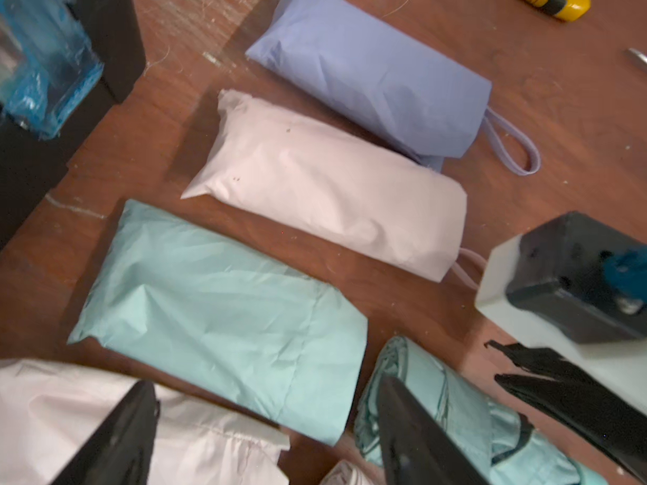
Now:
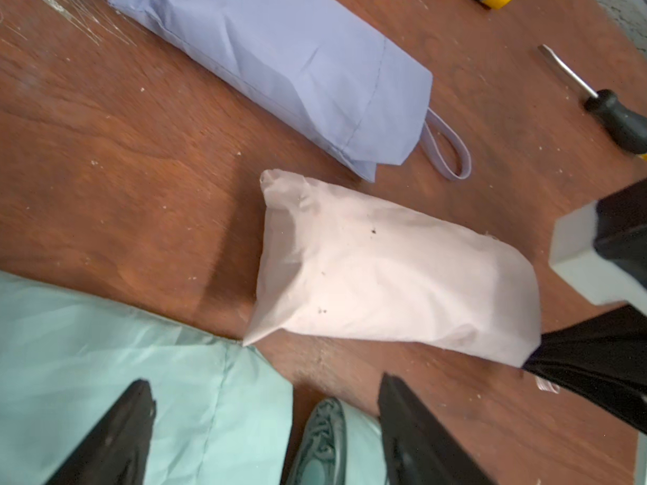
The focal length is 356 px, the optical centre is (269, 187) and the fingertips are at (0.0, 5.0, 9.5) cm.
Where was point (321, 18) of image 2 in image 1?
[391, 49]
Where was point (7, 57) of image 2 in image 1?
[184, 92]
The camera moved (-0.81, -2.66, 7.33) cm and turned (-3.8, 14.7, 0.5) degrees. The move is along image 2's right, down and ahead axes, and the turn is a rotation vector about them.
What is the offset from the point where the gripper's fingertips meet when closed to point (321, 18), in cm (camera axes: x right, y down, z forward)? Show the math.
Same point in image 1: (391, 49)
Lens distortion: small
Corrected for the turn = (391, 49) rotated by (3.8, -14.7, -0.5) degrees = (296, 28)
Parallax in x = 296 − 321 = -25 px
Pixels from centre = 296 − 269 = 27 px
Depth = (focal length × move right − pixels from centre × move ahead) / parallax = (356 × (-0.81) − 27 × 7.33) / (-25) = (-288.36 − 197.91) / (-25) = -486.27 / (-25) = 19.5 cm
Right of the camera ≈ 2.8 cm
Down from the camera ≈ -8.7 cm
Offset = (right, down, depth) − fingertips = (2.8, -8.7, 19.5) − (0.0, 5.0, 9.5) = (2.8, -13.7, 10.0) cm
Would closing now pinch that exact spot? no
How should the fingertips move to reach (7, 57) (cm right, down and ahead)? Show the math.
Same point in image 1: (184, 92)
Lens distortion: small
Corrected for the turn = (184, 92) rotated by (3.8, -14.7, -0.5) degrees = (74, 56)
Parallax in x = 74 − 7 = 67 px
Pixels from centre = 74 − 269 = -195 px
Depth = (focal length × move right − pixels from centre × move ahead) / parallax = (356 × (-0.81) − (-195) × 7.33) / 67 = (-288.36 − (-1429.35)) / 67 = 1140.99 / 67 = 17.0 cm
Right of the camera ≈ -12.5 cm
Down from the camera ≈ -5.9 cm
Offset = (right, down, depth) − fingertips = (-12.5, -5.9, 17.0) − (0.0, 5.0, 9.5) = (-12.5, -10.9, 7.5) cm
Would closing now pinch that exact spot? no
